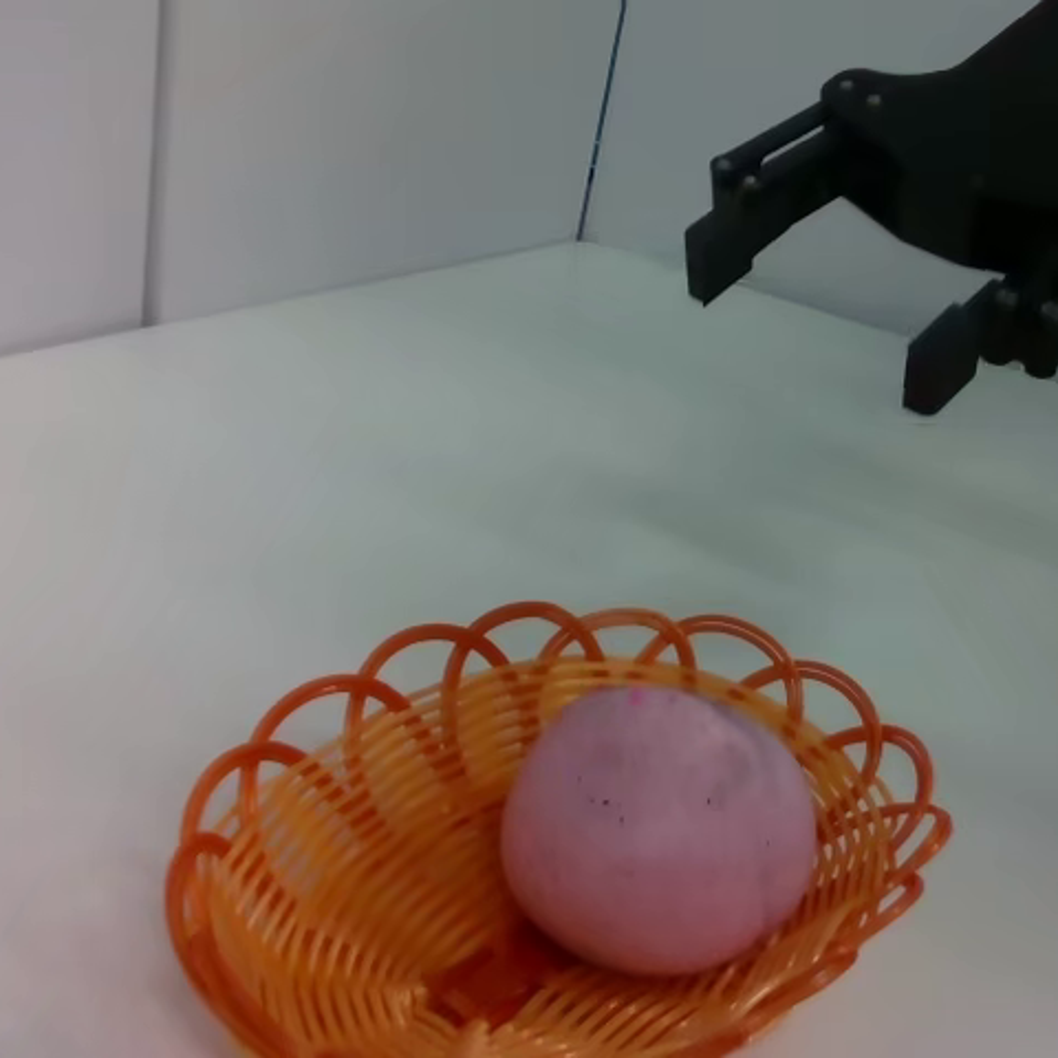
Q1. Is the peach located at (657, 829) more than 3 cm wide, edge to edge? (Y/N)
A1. Y

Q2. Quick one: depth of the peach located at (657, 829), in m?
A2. Approx. 0.247 m

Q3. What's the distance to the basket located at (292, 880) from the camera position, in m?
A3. Approx. 0.250 m

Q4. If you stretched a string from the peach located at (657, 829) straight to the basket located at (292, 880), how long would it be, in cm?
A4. Approx. 6.8 cm

